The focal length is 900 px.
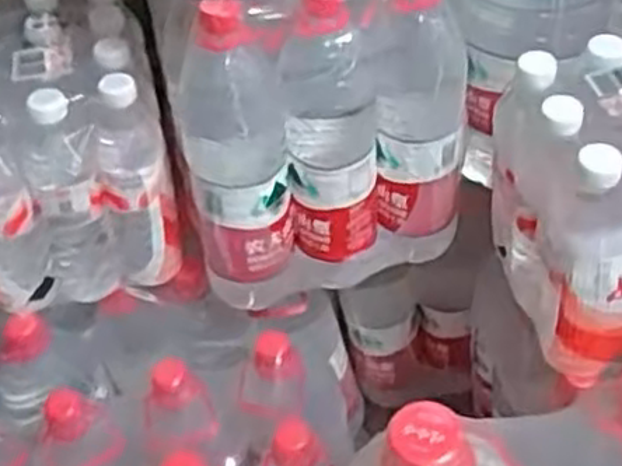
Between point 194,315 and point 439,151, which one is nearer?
point 439,151

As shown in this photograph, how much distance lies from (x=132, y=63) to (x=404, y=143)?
0.851 ft

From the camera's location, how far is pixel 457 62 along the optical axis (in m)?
0.777

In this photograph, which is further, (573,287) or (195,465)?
(195,465)

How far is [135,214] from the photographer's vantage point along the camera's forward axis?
33.37 inches

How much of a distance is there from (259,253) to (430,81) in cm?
21.5

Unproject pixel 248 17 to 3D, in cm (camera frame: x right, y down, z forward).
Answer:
(-4.8, -16.6, 68.4)

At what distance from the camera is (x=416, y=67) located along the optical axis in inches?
29.68

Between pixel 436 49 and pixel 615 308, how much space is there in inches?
10.05

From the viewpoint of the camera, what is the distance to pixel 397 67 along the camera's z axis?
748 mm

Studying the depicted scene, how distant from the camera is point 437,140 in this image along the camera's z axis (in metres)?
0.788

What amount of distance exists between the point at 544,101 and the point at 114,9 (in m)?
0.439

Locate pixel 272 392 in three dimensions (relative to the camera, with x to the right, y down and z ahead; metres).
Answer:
(-0.034, 0.144, 0.852)

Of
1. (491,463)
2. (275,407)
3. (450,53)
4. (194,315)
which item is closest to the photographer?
(491,463)

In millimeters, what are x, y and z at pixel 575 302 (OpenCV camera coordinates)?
(207, 54, 710)

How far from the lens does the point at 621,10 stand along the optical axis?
2.767 ft

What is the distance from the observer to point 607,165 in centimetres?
63.2

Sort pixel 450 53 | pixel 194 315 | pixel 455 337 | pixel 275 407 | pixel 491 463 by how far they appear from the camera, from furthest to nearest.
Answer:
1. pixel 455 337
2. pixel 194 315
3. pixel 275 407
4. pixel 450 53
5. pixel 491 463

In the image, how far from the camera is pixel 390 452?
612 millimetres

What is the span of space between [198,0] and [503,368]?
557 mm

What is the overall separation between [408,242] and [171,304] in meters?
0.252

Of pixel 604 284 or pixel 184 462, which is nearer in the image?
pixel 604 284

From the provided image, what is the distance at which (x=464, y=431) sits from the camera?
61.1 centimetres
